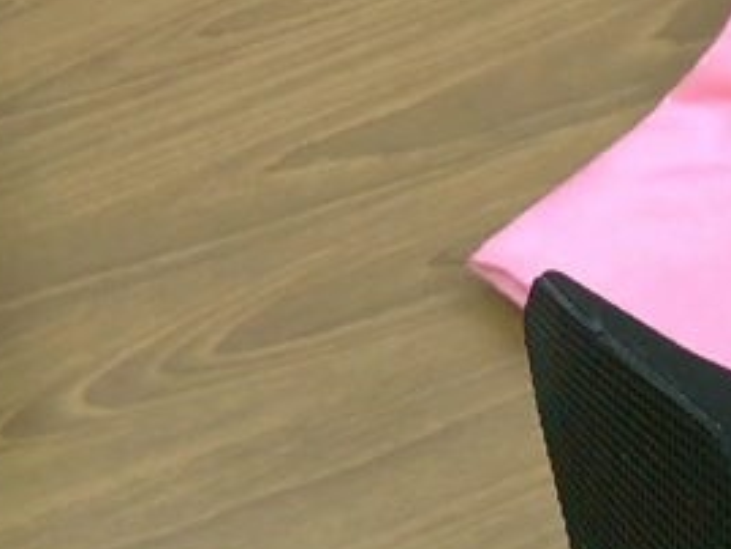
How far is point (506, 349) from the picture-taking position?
1.399 ft

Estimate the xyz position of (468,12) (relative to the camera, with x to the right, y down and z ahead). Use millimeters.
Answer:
(50, -128, 513)

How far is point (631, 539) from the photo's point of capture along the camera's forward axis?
0.372ft

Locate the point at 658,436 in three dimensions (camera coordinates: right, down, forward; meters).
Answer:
(0.027, 0.015, 0.104)

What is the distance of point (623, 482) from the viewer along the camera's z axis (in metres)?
0.114

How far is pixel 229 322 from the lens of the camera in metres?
0.442

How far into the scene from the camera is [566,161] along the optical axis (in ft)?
1.531

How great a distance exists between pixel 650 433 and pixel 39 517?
1.137ft

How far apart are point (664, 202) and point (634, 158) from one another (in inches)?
0.89

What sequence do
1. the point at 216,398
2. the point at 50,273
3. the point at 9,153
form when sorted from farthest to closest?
the point at 9,153 → the point at 50,273 → the point at 216,398

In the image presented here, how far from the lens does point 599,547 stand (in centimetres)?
12.4

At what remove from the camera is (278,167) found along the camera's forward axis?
1.567ft

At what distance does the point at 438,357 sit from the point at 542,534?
0.250 ft

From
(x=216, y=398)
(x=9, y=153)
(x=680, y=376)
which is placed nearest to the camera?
(x=680, y=376)

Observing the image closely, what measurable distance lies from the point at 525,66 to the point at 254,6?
0.140 meters

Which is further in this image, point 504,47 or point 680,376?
point 504,47

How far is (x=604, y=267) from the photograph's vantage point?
417 millimetres

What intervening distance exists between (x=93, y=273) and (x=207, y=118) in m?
0.093

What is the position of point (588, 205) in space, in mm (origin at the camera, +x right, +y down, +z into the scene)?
(88, -28, 431)

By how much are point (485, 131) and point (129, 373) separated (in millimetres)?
187

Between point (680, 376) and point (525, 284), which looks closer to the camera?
point (680, 376)

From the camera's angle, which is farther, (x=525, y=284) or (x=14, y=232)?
(x=14, y=232)

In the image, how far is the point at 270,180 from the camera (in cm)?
47.5
